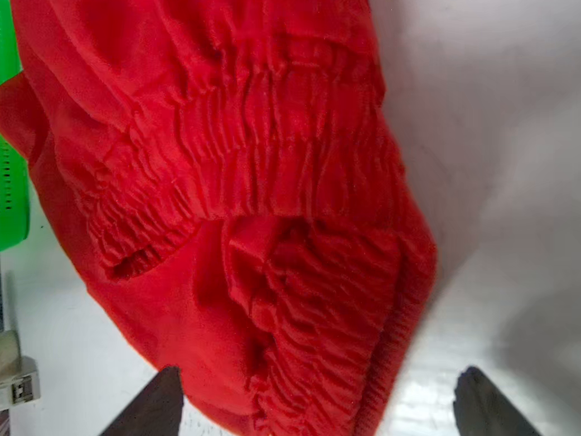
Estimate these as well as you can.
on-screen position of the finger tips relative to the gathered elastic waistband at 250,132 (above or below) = below
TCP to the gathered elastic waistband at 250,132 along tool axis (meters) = 0.039
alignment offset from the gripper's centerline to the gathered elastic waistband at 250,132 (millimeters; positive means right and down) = (-18, -48)
